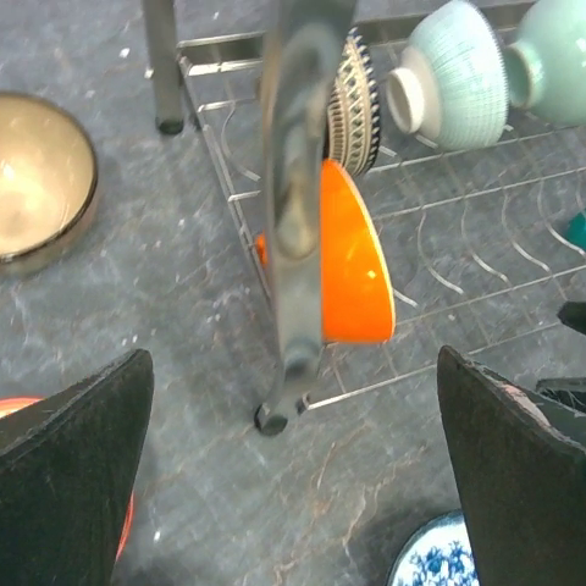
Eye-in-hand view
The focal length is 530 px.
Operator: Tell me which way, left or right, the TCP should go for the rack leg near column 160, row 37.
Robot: The answer is left.
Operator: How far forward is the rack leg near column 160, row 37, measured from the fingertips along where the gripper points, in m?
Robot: That'd be 0.286 meters.
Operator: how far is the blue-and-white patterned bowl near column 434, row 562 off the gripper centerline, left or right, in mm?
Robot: Roughly 89 millimeters right.
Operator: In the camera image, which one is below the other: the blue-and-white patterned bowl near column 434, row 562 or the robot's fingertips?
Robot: The blue-and-white patterned bowl near column 434, row 562 appears below the robot's fingertips in the camera image.
